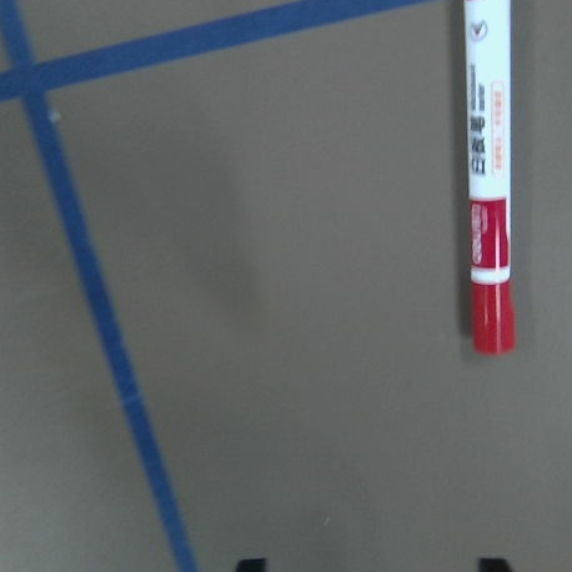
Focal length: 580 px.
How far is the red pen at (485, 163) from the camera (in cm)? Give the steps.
Physical size ≈ 1.6 cm
Edge pixels: (468, 163), (510, 163)
Size in pixels = 510 - 468 = 42 px
Depth = focal length · physical size / size in pixels = 580 · 1.6 / 42 = 22.1 cm
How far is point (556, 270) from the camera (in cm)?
24.7
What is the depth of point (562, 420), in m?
0.27
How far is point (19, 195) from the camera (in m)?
0.24
